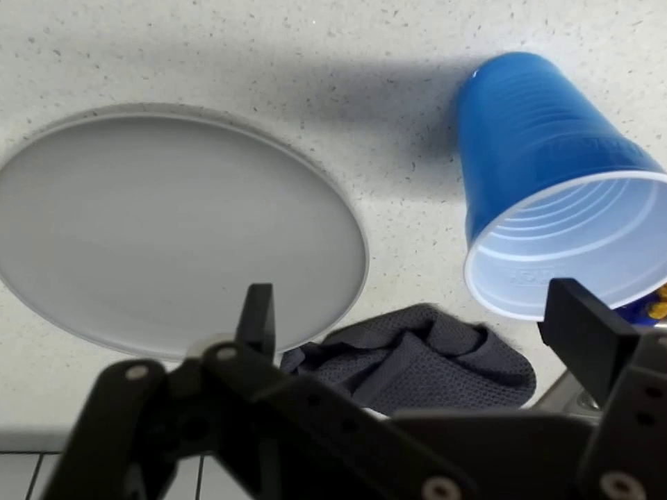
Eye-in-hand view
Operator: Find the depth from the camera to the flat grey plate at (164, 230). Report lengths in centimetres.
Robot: 34.8 cm
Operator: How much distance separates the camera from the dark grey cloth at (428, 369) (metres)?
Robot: 0.435 m
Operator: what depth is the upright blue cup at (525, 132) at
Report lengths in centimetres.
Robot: 21.2 cm
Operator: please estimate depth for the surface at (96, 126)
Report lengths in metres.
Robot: 0.287 m
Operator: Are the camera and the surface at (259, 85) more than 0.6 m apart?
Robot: no
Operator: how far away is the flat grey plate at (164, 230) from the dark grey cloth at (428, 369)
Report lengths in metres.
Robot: 0.244 m
